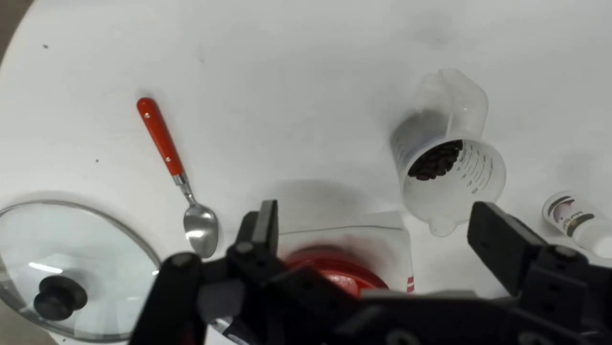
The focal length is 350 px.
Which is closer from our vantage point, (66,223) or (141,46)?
(141,46)

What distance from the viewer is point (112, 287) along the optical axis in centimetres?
45.6

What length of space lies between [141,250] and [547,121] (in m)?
0.475

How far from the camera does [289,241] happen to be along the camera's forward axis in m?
0.422

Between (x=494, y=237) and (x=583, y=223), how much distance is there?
28.5 centimetres

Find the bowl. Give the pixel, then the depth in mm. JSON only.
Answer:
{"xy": [334, 268], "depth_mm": 365}

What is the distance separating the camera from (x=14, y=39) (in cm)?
32.0

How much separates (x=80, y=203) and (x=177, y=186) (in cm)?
11.7

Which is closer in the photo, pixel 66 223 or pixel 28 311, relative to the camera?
pixel 66 223

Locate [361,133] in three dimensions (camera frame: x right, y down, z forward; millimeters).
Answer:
(59, -40, 365)

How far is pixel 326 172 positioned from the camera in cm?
38.8

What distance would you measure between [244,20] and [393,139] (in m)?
0.187

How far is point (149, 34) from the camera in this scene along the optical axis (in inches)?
12.59

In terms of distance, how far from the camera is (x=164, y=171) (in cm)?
38.6

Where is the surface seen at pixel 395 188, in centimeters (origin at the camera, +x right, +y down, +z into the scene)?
(10.1, 1.8, 39.5)

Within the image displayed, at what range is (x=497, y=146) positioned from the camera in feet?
1.210

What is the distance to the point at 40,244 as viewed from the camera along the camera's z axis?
42.4 cm

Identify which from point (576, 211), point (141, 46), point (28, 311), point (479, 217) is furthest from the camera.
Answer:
point (28, 311)
